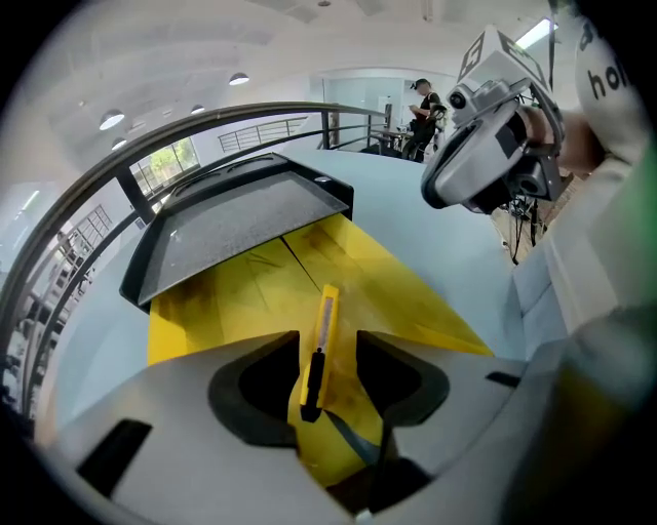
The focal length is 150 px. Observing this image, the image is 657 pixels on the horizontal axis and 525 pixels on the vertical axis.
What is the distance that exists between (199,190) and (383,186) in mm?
334

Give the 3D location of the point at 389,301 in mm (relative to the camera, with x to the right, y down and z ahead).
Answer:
(54, 37, 129)

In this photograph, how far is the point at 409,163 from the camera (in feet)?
1.499

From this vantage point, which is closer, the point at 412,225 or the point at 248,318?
the point at 248,318

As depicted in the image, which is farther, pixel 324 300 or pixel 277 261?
pixel 277 261

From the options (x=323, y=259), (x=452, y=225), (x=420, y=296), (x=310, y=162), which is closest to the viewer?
(x=420, y=296)

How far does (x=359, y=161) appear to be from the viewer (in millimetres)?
449

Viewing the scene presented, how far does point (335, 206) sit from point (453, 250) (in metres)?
0.170

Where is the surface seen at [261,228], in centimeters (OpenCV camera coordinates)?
(-5.3, -2.6, 11.6)

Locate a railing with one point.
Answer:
(206, 128)

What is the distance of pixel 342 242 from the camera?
164 millimetres

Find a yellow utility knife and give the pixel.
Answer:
(320, 350)

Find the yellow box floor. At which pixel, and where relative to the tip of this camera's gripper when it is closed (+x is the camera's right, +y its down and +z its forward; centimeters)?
(237, 298), offset (-9.6, -1.6, 2.6)

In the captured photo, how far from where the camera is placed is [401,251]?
0.177 m

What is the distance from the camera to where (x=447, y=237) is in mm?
191

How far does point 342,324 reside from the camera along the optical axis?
12.0 cm

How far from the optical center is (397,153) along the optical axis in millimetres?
1453

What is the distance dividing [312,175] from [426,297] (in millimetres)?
160

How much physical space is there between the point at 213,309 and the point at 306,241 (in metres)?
0.124

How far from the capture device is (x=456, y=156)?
75mm
